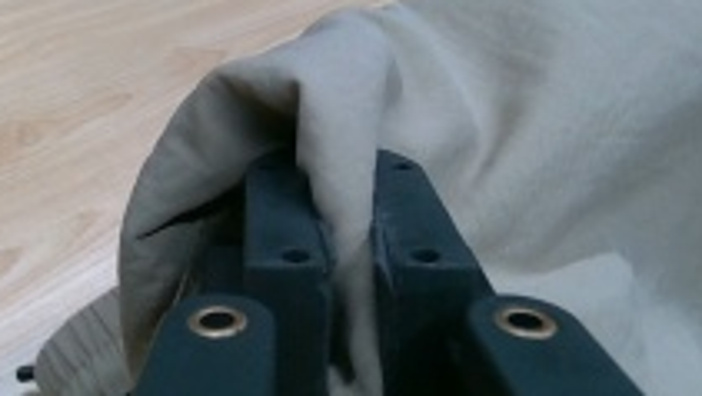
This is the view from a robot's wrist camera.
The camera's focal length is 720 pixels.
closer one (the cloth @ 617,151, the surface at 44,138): cloth @ 617,151
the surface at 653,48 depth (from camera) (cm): 18
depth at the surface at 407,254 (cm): 8
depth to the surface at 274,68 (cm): 10
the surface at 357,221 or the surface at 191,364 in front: surface at 191,364
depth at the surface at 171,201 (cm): 11
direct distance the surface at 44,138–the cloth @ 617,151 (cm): 26
